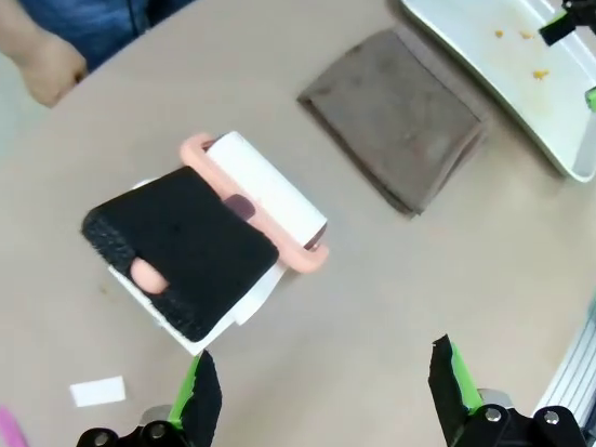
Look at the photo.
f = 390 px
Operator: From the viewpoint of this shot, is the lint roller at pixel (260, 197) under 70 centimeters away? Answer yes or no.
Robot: Yes
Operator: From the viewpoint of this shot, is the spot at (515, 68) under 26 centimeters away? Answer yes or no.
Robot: No
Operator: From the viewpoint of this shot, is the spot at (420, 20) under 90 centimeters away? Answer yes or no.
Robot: Yes
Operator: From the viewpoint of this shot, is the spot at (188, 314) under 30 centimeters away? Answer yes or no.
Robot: Yes
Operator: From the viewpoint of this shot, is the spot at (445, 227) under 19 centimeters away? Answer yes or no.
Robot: No
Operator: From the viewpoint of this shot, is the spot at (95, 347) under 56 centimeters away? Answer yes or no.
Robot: Yes
